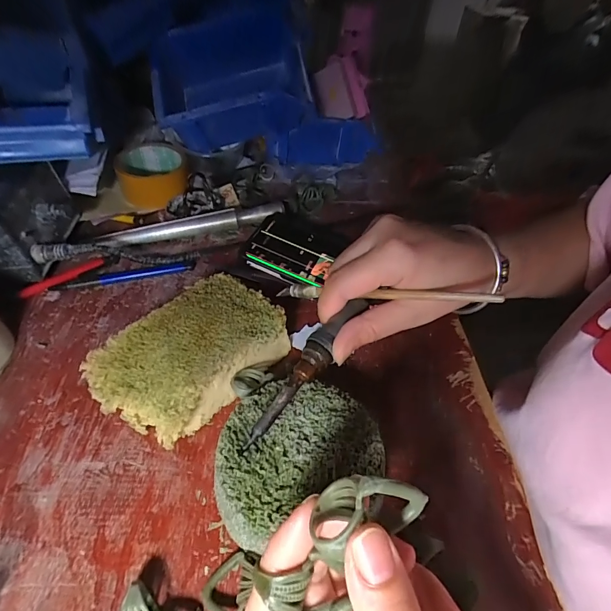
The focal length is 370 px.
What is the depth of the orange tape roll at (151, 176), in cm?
48.1
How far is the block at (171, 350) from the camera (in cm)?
29.7
